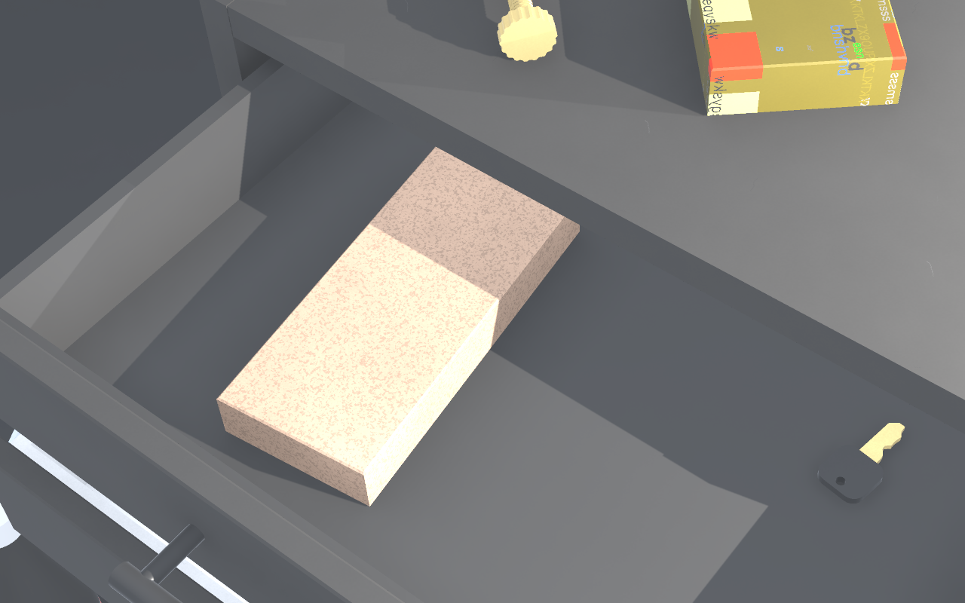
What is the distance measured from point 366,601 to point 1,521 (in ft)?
1.090

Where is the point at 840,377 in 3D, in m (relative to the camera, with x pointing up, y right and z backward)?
(-0.031, 0.148, -0.677)

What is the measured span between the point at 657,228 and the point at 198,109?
77.5cm

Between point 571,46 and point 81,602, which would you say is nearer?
point 571,46

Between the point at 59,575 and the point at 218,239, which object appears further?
the point at 59,575

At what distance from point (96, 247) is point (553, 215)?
19.4 centimetres

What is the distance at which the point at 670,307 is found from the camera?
0.704 metres

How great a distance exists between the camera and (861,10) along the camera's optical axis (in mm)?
655

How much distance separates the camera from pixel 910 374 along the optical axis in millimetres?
576

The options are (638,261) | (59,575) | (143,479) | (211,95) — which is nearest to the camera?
(143,479)

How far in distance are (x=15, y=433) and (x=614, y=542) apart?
56.6cm

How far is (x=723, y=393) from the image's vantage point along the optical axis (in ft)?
2.214

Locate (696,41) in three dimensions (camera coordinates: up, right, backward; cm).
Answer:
(10.7, 8.8, -67.8)

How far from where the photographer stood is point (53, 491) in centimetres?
68.7

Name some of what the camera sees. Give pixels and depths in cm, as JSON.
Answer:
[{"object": "box", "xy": [395, 326], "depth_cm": 67.4}]

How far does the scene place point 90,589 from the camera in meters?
0.894

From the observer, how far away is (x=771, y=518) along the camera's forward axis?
0.636 m

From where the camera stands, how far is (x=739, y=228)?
0.620m
